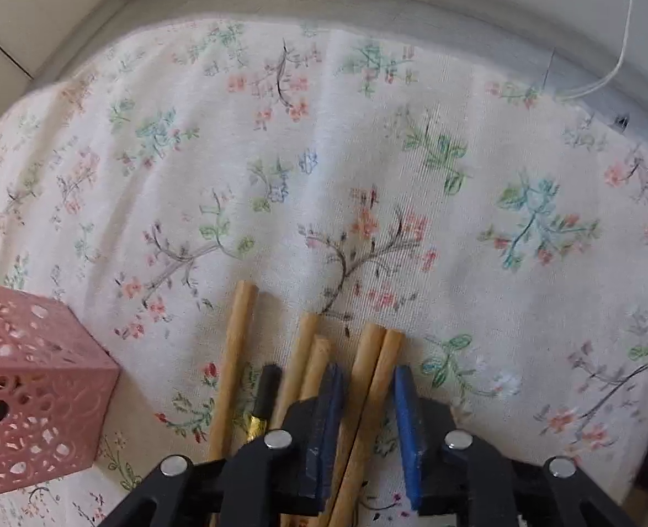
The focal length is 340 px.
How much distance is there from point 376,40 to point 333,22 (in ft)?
1.645

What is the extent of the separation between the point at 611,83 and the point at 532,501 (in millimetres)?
753

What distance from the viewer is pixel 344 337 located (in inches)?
5.00

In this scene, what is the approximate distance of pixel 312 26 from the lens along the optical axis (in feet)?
0.578

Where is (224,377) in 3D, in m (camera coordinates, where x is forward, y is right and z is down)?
(0.126, -0.040, 0.044)

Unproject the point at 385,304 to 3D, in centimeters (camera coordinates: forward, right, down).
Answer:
(12.8, 2.4, 1.5)

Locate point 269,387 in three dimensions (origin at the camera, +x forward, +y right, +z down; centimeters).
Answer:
(12.3, -2.2, 4.7)

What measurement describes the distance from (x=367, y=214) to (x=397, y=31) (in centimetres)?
55.8

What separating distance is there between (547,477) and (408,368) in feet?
0.212

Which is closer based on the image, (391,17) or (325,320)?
(325,320)

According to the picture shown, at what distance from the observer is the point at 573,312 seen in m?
0.113

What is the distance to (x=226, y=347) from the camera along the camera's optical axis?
129 millimetres

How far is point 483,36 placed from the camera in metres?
0.479

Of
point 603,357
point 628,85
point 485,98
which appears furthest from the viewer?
point 628,85

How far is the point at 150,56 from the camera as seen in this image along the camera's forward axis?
0.200m

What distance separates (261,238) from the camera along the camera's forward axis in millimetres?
143

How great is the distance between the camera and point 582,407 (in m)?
0.102

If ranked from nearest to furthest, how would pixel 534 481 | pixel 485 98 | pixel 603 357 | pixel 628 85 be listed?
1. pixel 534 481
2. pixel 603 357
3. pixel 485 98
4. pixel 628 85

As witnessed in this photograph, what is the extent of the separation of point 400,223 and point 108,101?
231 millimetres

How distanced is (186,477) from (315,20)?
28.01 inches

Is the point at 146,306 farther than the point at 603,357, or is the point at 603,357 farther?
the point at 146,306

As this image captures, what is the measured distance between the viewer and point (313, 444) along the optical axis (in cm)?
7.7

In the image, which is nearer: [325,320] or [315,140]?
[325,320]
